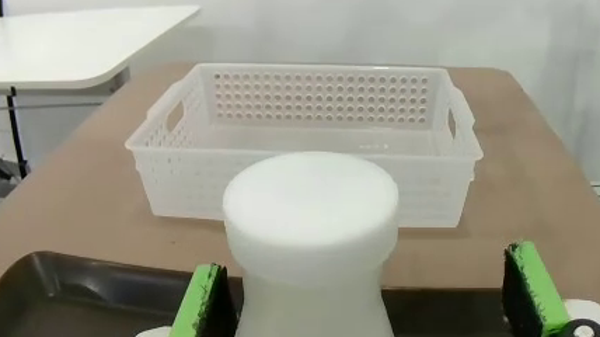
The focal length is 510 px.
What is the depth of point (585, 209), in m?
0.429
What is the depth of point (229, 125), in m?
0.587
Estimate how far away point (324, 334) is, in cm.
12.3
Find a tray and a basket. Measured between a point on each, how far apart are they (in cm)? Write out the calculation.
Tray: at (58, 308), depth ≈ 30.7 cm
Basket: at (229, 115), depth ≈ 58.6 cm
Offset in the image plane ≈ 15.7 cm
Depth offset = 58.6 - 30.7 = 27.9 cm
Distance = sqrt(offset in the image plane^2 + depth offset^2) = sqrt(15.7^2 + 27.9^2) = 32.0 cm
